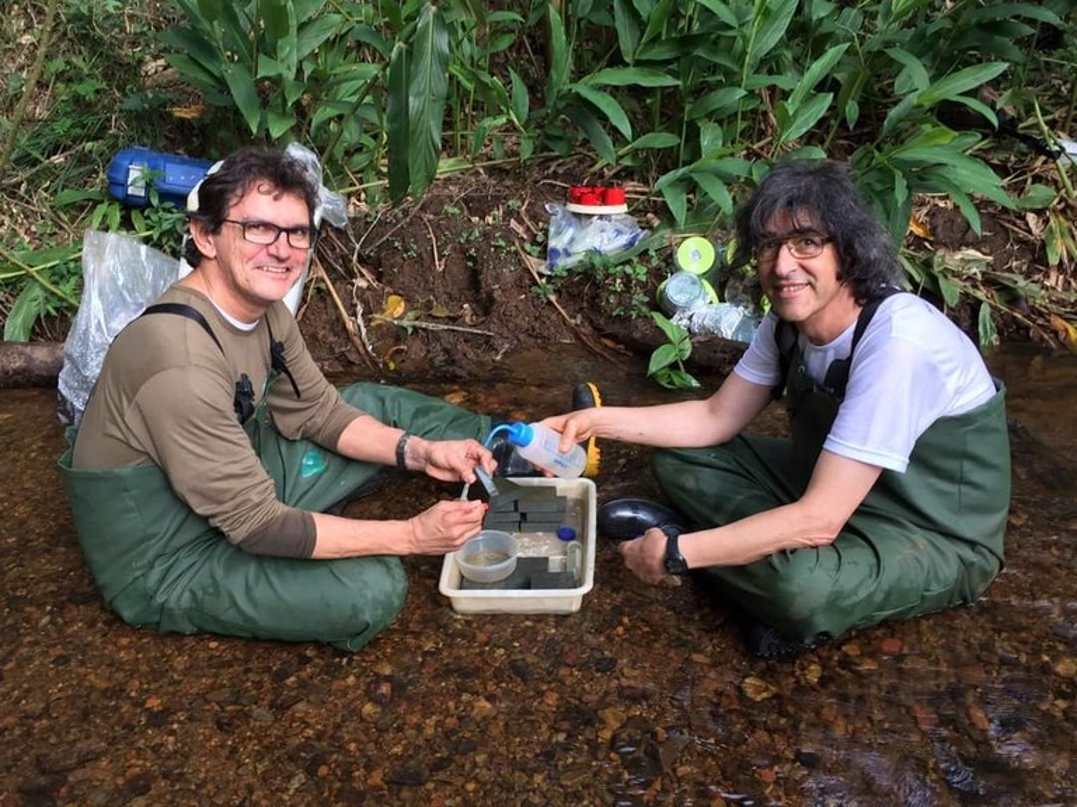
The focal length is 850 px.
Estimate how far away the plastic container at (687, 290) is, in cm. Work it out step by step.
Endpoints: (658, 299), (709, 282)
Physical size ≈ 25.8 cm
Size in pixels = √((709 − 658)² + (299 − 282)²) = 54 px
Distance from the camera = focal length × physical size / size in pixels = 850 × 25.8 / 54 = 406.1 cm
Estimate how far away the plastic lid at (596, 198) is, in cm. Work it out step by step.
Endpoints: (567, 201), (626, 202)
Physical size ≈ 29.7 cm
Size in pixels = √((626 − 567)² + (202 − 201)²) = 59 px
Distance from the camera = focal length × physical size / size in pixels = 850 × 29.7 / 59 = 427.9 cm
